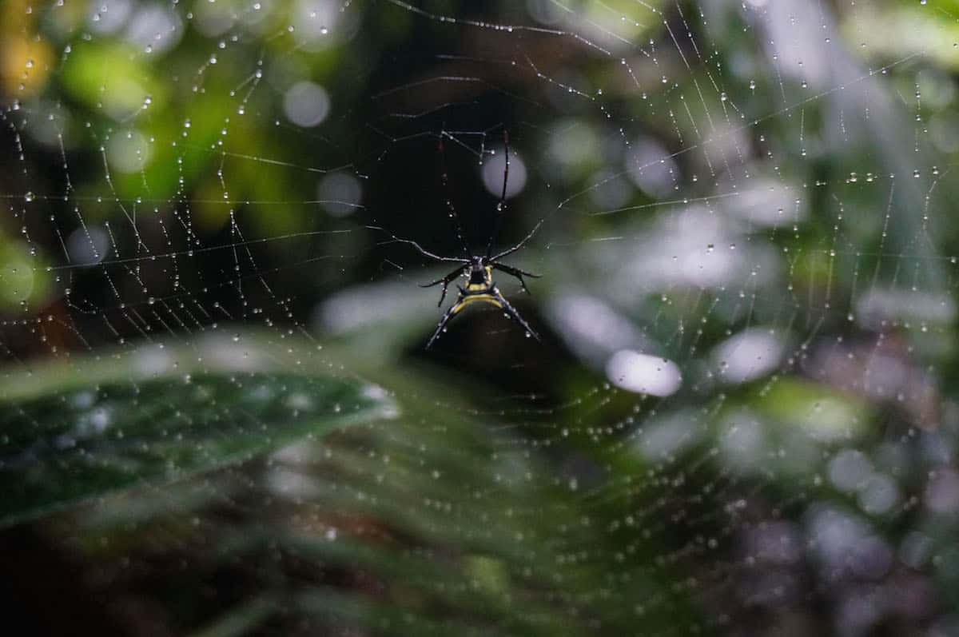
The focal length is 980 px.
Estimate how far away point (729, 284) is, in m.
0.215
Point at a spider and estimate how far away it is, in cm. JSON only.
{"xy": [475, 263], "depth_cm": 21.8}
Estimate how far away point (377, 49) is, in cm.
22.5
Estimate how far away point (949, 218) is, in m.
0.182
